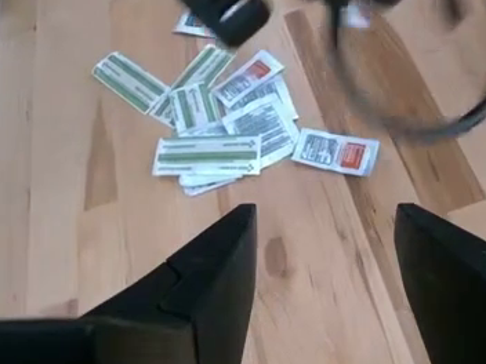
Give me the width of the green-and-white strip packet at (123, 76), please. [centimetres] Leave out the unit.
3.5
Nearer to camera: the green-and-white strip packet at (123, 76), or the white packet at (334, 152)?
white packet
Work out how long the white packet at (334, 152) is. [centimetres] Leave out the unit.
6.2
